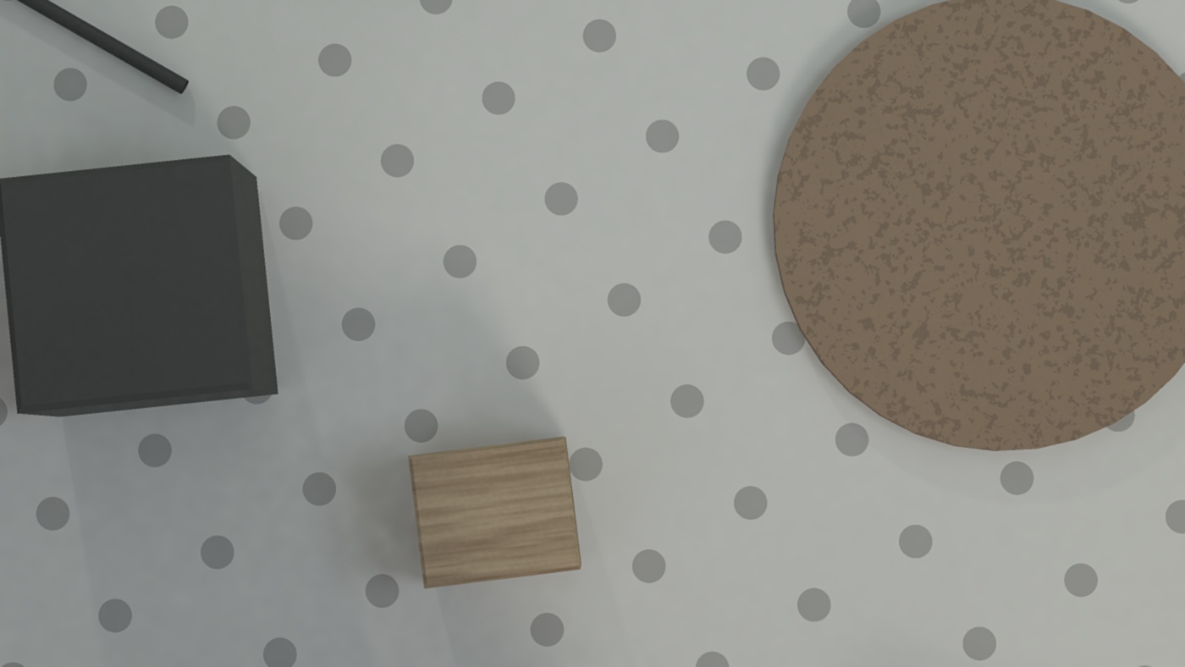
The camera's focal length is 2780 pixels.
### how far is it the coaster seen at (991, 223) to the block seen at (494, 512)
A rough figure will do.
0.11 m

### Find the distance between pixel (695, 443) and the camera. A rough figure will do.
0.53 m

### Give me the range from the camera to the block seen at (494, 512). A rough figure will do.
0.50 m

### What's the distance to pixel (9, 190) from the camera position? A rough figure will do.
0.49 m

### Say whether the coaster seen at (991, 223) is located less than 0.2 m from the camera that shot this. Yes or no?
no

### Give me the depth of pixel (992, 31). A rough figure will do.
0.53 m

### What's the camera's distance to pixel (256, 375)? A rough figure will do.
0.49 m

